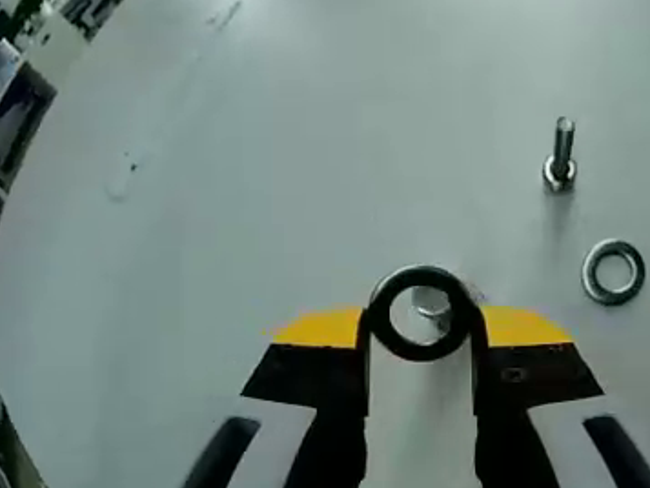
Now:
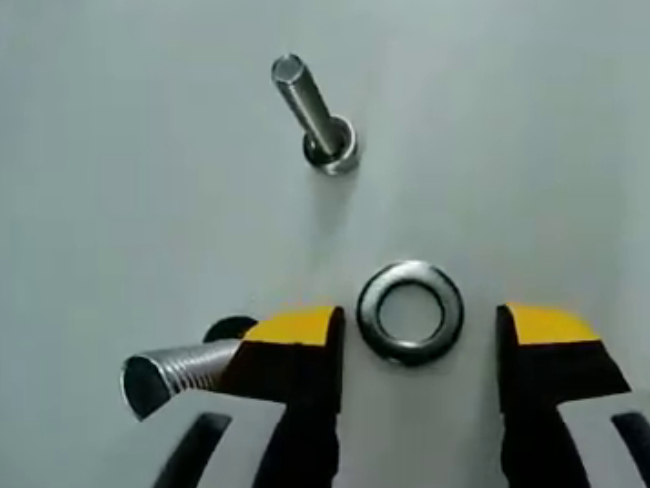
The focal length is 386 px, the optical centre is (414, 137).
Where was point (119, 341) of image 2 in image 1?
hidden
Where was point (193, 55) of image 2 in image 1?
[427, 113]
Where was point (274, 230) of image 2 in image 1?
[517, 226]
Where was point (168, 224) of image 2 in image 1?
[429, 231]
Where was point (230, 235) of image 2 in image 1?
[484, 233]
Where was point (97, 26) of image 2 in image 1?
[312, 87]
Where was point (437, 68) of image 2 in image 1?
[607, 117]
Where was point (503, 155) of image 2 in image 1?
out of view
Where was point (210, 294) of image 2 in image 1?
[469, 275]
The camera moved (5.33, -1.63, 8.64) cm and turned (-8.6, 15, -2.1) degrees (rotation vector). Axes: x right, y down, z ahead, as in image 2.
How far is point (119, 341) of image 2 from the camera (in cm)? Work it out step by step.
Same point in image 1: hidden, so can't triangulate
Depth ≈ 11.5 cm
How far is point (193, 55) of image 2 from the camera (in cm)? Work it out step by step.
Same point in image 1: (427, 113)
Lens distortion: too large to triangulate
Depth ≈ 17.0 cm
